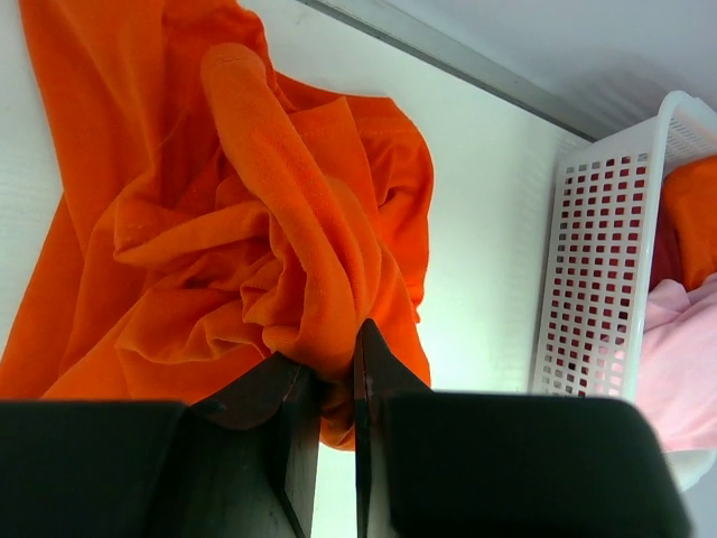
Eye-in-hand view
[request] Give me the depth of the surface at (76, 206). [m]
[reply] I'd estimate 0.193 m.
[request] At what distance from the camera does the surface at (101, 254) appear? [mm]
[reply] It's roughly 198 mm from the lens.
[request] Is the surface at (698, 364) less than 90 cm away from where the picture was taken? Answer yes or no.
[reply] yes
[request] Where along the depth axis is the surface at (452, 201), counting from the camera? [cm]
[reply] The surface at (452, 201) sits about 34.2 cm away.
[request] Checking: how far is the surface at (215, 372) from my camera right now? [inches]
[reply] It's 6.7 in away.
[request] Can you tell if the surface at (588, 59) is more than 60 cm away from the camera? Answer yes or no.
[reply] no
